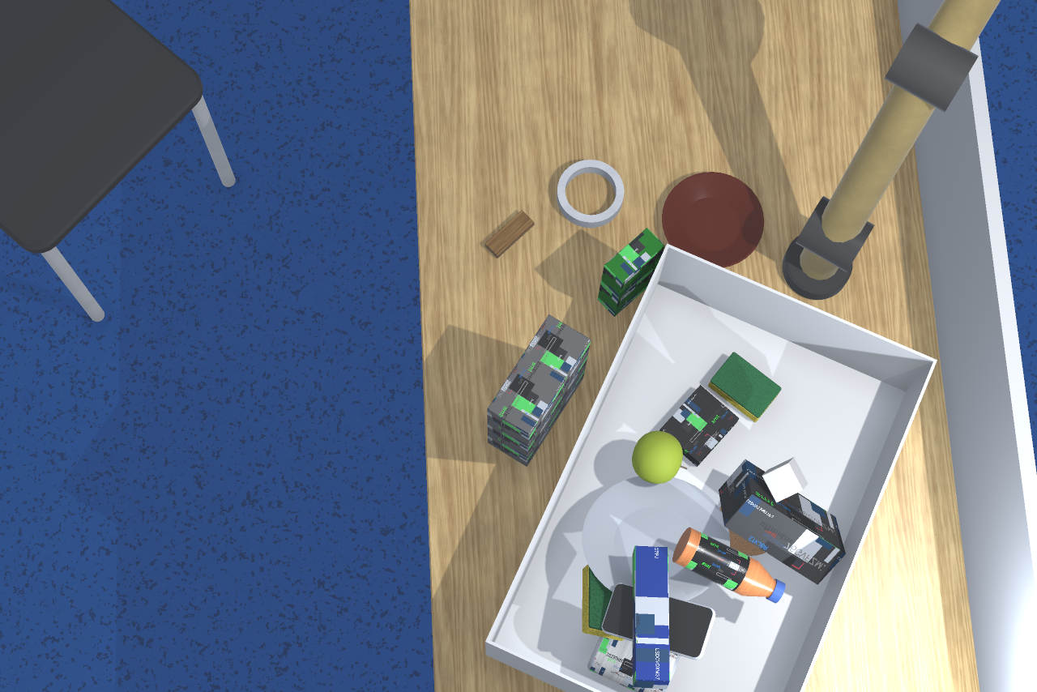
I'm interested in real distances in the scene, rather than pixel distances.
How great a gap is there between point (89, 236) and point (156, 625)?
0.804 m

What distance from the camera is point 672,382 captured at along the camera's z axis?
2535mm

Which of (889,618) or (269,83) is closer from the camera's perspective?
(889,618)

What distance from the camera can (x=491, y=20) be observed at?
2691 mm

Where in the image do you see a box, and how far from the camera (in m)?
[629,271], 2.413 m

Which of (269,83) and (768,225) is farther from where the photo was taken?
(269,83)

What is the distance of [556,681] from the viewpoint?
2341 mm

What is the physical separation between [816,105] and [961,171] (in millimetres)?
326

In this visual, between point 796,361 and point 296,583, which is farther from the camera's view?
point 296,583

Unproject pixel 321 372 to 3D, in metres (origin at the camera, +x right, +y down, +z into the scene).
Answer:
(-0.391, 0.052, 3.465)

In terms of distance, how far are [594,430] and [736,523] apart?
0.899ft

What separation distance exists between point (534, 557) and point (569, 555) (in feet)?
0.165

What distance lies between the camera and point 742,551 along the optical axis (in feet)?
8.090

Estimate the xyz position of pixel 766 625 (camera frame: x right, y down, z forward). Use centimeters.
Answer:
(34.7, 39.1, 244.2)

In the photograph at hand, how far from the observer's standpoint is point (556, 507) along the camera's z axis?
2.483 m

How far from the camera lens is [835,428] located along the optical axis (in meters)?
2.520

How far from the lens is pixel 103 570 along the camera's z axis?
3.353 metres

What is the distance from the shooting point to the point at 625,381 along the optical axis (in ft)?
8.317
